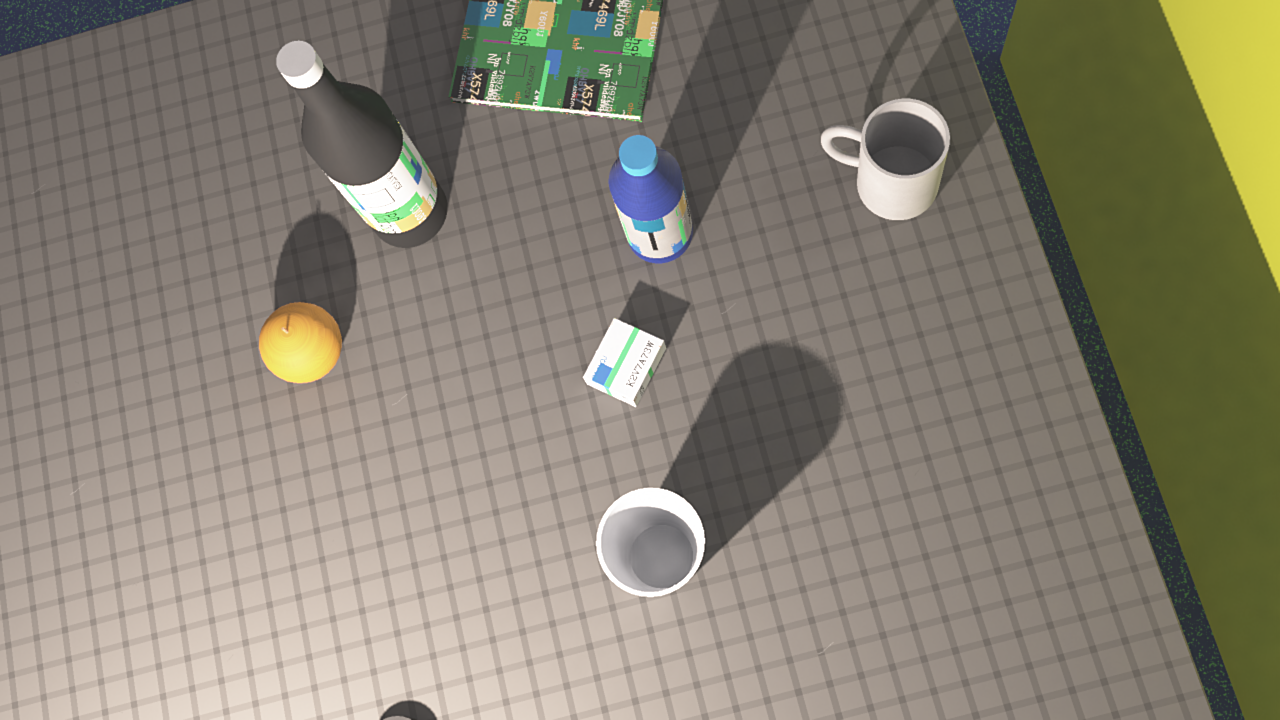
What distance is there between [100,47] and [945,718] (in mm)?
1040

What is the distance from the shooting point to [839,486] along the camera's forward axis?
1177 millimetres

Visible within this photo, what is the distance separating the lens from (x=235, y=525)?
4.034 feet

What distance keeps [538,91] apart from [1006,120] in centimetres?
93.5

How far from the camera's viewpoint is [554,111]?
1.30m

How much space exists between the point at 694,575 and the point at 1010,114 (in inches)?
43.16

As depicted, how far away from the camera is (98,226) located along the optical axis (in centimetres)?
132.7

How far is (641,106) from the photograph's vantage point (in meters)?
1.28

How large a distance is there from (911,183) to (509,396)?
0.40 m

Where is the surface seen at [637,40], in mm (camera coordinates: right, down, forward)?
(-2, -306, 1302)

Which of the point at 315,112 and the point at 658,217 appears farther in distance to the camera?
the point at 658,217

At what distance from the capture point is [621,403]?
3.999 ft

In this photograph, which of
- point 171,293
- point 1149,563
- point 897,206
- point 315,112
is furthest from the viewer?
point 171,293

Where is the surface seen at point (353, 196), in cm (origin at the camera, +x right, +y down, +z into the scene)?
(-24.6, -14.0, 116.6)

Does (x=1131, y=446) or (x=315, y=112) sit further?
(x=1131, y=446)

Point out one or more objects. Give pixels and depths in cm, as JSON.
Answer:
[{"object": "box", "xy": [625, 362], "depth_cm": 120.1}]

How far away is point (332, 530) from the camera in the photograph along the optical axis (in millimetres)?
1218

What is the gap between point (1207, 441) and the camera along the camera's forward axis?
5.214ft
